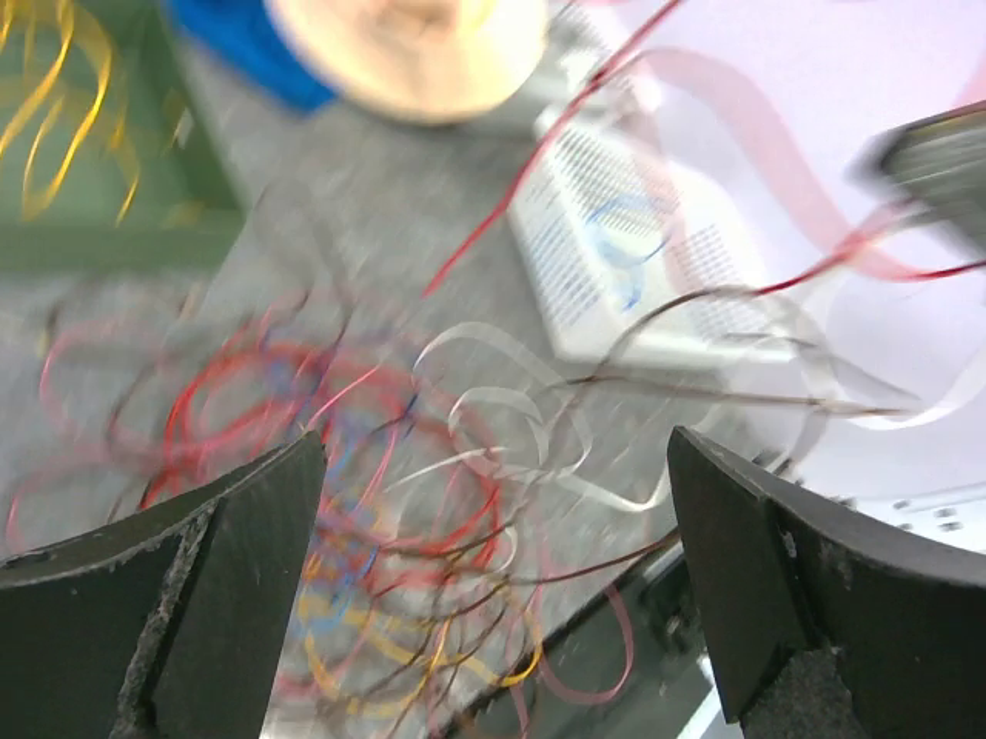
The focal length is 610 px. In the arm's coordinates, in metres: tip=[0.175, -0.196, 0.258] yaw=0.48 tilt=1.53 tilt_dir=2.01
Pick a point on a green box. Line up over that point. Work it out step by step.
Green box: pixel (77, 224)
Going straight down, the gripper lands at: (211, 636)
Error right in the picture: about -0.130 m
Error up in the picture: about 0.167 m
Picture right, in the arm's axes = (cos(yaw), sin(yaw)) = (cos(0.48), sin(0.48)) = (0.887, 0.462)
Picture up, in the arm's axes = (-sin(yaw), cos(yaw)) = (-0.462, 0.887)
Move = error right * picture right + error up * picture up = -0.130 * (0.887, 0.462) + 0.167 * (-0.462, 0.887) = (-0.192, 0.088) m
New position = tip + move = (0.175, -0.196) + (-0.192, 0.088) = (-0.017, -0.108) m
Length of the move = sqrt((-0.192)^2 + 0.088^2) = 0.211 m
Lined up already (within 0.02 m)? 0.211 >= 0.02, so no
